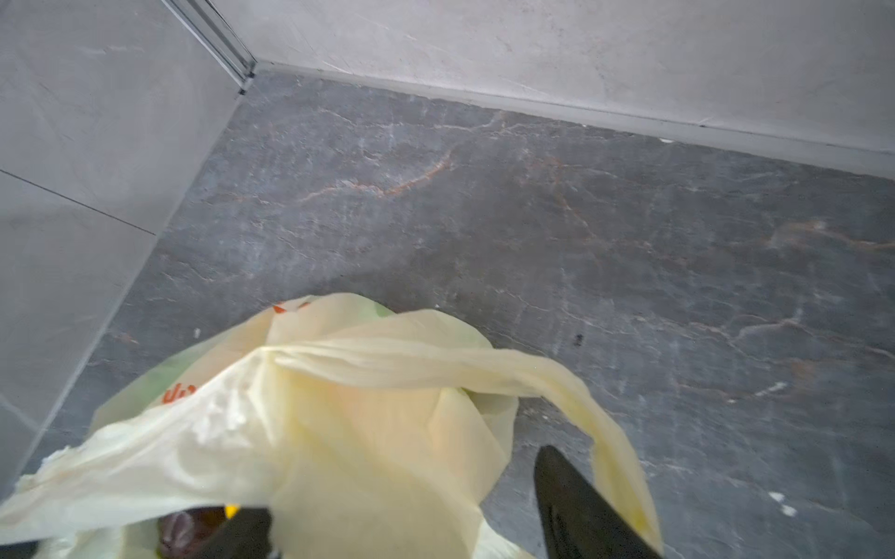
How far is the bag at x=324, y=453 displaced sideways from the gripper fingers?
Left: 3.1 cm
